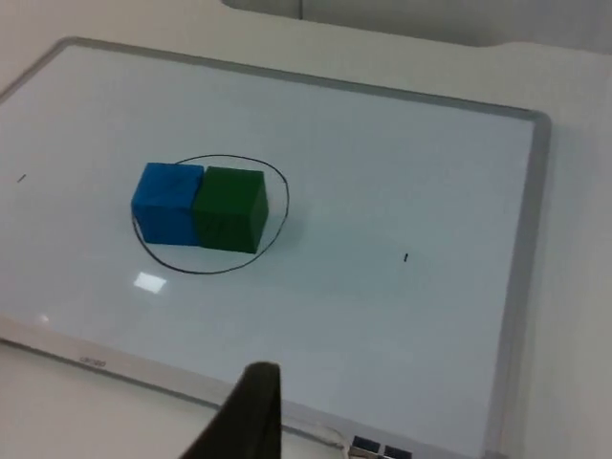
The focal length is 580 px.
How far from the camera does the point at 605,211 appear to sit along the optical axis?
0.51 metres

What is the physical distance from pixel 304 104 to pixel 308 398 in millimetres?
338

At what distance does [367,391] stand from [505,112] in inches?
13.59

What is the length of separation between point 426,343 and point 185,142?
32.0 centimetres

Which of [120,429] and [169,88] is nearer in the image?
[120,429]

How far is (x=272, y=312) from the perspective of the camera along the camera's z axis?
454 millimetres

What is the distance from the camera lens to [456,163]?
553 mm

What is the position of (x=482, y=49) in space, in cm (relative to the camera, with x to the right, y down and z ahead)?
(20.5, -22.8, 68.0)

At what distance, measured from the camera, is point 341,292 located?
0.46 m

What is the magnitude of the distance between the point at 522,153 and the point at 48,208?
0.45 metres

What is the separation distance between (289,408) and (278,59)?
43.8 cm

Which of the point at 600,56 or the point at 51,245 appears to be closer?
the point at 51,245

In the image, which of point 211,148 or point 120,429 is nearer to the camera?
point 120,429

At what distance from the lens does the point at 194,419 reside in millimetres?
402

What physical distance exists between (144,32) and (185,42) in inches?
2.43

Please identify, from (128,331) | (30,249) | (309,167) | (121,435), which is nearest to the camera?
(121,435)

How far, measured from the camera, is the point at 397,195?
52.9 cm

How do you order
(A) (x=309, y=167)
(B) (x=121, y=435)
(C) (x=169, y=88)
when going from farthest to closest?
(C) (x=169, y=88), (A) (x=309, y=167), (B) (x=121, y=435)

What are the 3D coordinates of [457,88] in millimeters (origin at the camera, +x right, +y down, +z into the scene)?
(165, -171, 634)

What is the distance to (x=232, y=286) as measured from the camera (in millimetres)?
472

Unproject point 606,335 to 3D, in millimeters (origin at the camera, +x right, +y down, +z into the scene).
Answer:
(221, 66, 432)

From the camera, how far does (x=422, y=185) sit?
53.7cm

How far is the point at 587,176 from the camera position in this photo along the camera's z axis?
539 millimetres
